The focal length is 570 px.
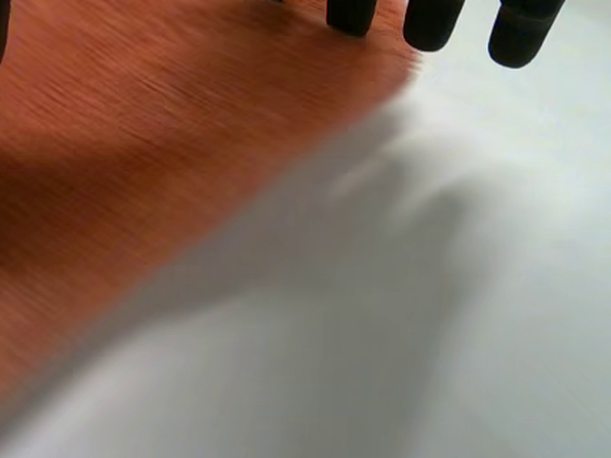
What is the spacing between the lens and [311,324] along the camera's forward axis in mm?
149

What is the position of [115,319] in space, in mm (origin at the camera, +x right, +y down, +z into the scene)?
(-46, 22, 133)

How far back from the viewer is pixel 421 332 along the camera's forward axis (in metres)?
0.157

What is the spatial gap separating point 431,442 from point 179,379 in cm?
6.0

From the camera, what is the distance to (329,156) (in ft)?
0.686

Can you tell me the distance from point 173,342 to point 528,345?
99 millimetres

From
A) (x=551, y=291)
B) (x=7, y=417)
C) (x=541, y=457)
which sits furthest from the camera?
(x=551, y=291)

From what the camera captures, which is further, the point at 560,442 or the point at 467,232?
the point at 467,232

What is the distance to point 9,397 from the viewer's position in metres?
0.113

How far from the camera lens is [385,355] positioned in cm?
14.8

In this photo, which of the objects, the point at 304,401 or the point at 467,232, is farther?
the point at 467,232

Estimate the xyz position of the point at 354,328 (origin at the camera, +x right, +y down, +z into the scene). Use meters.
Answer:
(0.013, 0.026, 0.152)

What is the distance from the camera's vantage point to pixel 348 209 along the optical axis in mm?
189

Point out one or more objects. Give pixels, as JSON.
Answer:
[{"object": "towel", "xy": [129, 142]}]

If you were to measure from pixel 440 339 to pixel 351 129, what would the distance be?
10.0 cm

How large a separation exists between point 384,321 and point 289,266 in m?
0.030

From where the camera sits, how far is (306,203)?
18.5cm

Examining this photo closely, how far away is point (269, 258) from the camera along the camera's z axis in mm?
163
